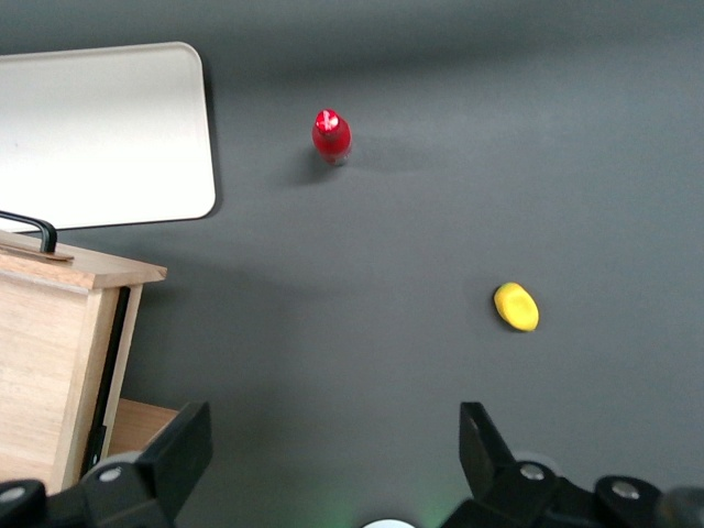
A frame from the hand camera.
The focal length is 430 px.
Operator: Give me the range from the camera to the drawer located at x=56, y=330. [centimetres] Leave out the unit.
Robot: 48.7
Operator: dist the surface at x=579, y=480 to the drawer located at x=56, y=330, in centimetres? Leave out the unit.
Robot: 83.8
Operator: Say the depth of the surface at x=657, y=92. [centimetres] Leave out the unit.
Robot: 68.3
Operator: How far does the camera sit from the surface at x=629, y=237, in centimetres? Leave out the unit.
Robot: 70.3
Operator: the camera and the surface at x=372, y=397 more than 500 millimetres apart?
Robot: yes
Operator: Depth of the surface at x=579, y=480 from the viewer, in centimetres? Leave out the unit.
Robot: 73.9
